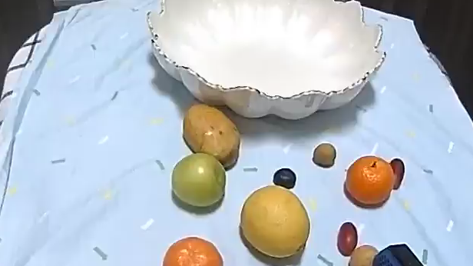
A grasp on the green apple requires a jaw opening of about 4.6 centimeters.
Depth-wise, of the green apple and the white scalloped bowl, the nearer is the green apple.
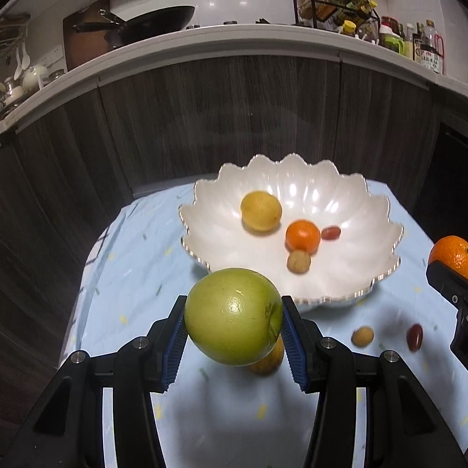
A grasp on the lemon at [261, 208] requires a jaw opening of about 5.4 centimeters.
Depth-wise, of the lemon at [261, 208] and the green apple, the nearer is the green apple.
